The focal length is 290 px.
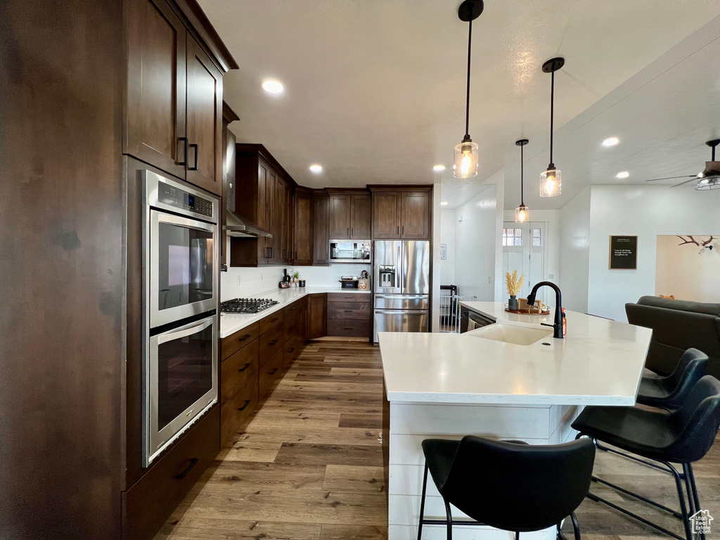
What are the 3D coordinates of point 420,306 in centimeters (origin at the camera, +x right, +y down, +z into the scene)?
(98, 59, 468)

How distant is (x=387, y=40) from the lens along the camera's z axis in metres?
1.63

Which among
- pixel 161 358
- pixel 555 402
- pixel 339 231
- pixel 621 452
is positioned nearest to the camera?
pixel 555 402

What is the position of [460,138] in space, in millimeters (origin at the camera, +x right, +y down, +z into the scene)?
(1028, -1344, 2963)

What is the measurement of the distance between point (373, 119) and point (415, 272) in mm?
2628

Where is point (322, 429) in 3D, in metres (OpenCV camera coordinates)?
(-0.30, 1.26, 2.30)

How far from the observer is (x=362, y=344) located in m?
4.82

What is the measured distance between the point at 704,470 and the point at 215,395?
123 inches

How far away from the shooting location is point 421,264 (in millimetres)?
4688

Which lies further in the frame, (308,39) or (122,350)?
(308,39)

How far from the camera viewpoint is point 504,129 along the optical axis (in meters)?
2.78

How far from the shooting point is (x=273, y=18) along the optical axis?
1502 mm

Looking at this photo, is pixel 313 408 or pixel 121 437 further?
pixel 313 408

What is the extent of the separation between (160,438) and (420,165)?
371 centimetres

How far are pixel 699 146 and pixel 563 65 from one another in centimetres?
382

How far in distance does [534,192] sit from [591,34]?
16.4 ft

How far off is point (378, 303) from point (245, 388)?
2778mm

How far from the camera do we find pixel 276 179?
399 centimetres

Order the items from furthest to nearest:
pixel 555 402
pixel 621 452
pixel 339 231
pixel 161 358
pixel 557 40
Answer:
pixel 339 231 > pixel 621 452 > pixel 557 40 > pixel 161 358 > pixel 555 402

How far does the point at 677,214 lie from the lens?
5.45m

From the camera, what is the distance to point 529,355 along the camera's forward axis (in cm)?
138

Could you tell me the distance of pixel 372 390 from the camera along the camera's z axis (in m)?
3.02
